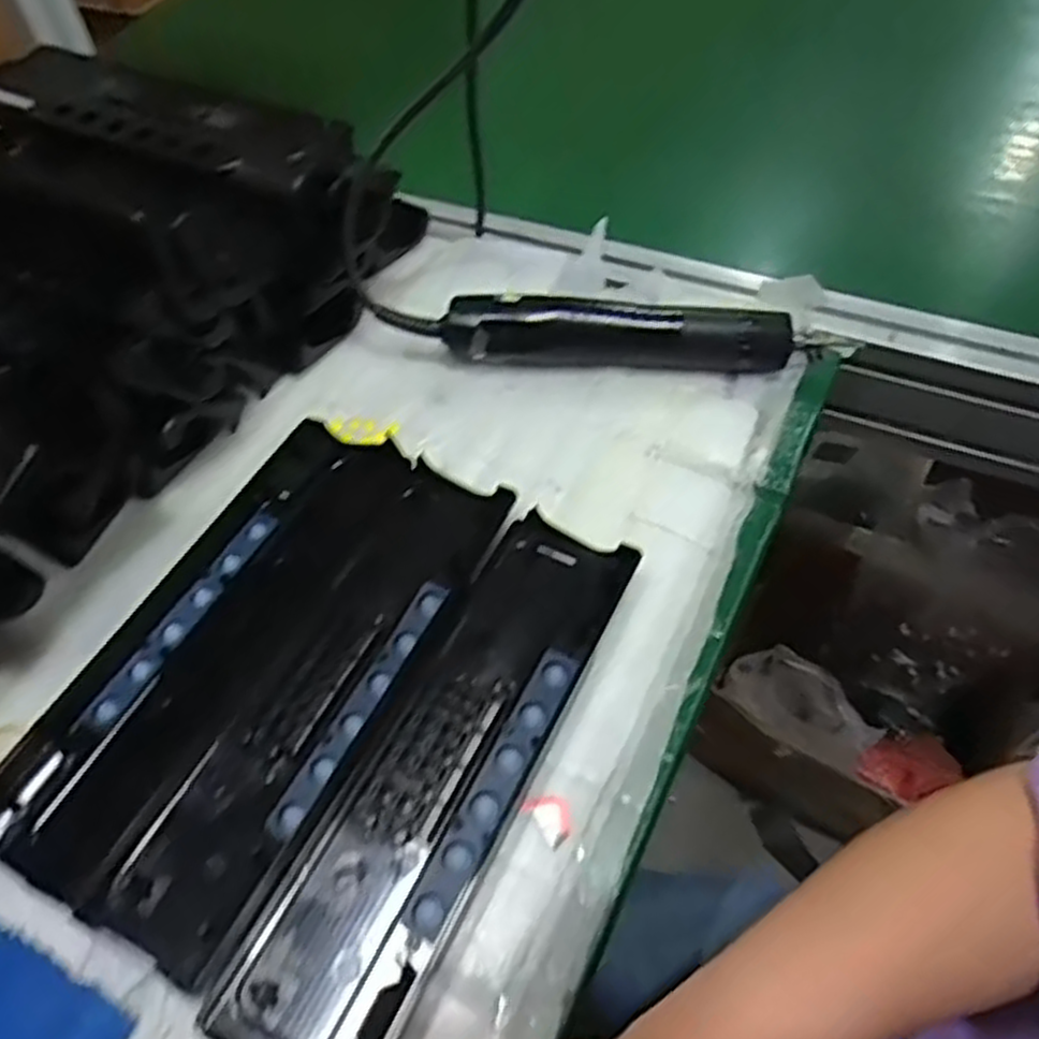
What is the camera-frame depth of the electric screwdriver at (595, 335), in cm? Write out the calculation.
Edge pixels: (441, 328), (794, 339)
True span parallel to the image plane ≈ 20.6 cm
Span in the image = √((794 − 441)² + (339 − 328)²) = 353 px
Focal length ≈ 840 px
Distance from the camera = focal length × true span / span in the image = 840 × 20.6 / 353 = 49.0 cm
